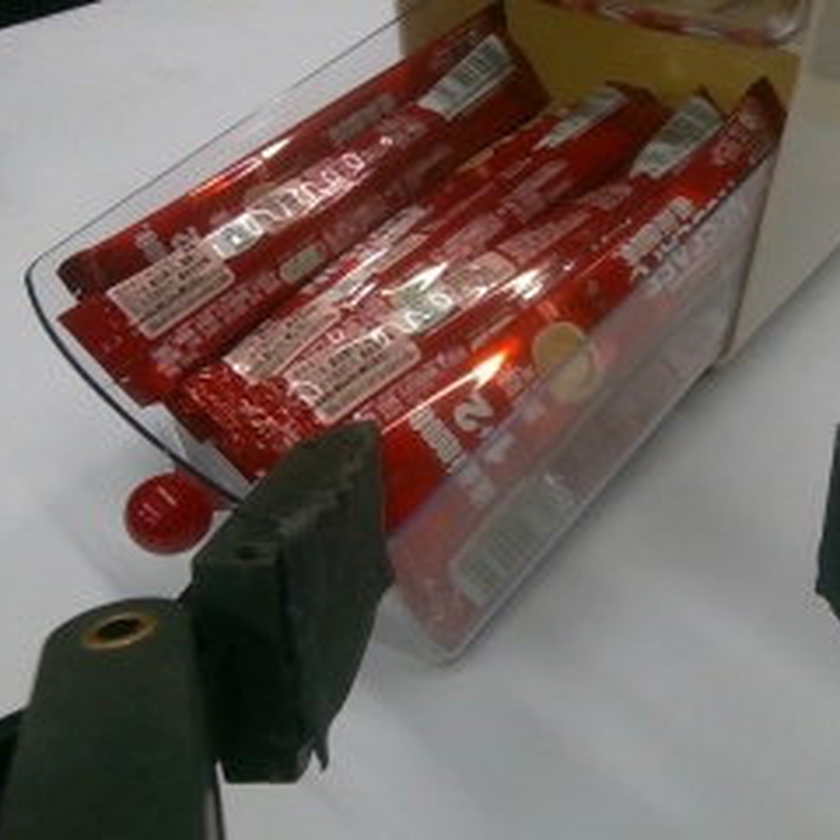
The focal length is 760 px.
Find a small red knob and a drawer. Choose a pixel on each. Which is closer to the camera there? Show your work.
Small red knob: pixel (169, 509), depth ≈ 15.7 cm
Drawer: pixel (565, 505), depth ≈ 17.8 cm
Compare the depths: 15.7 < 17.8
Closer to the camera: small red knob
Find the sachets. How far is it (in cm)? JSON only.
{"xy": [390, 334], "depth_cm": 16.0}
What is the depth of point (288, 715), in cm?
6.8
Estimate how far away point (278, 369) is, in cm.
16.4
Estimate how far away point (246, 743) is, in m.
0.069
